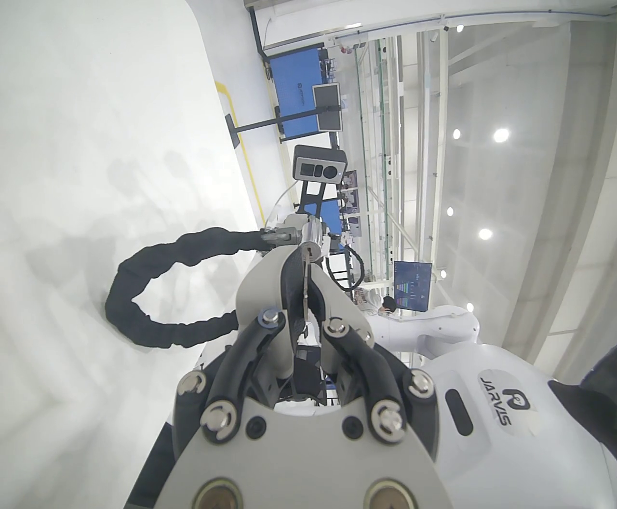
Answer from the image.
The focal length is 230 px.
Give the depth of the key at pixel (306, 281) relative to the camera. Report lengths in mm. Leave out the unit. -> 123
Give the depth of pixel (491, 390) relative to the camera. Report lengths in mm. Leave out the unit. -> 305
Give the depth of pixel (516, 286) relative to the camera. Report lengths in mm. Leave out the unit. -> 3869
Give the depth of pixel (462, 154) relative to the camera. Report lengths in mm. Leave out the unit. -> 4042
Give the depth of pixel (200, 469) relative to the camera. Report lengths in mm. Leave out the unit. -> 49
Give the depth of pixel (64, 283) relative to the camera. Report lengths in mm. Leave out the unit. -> 197
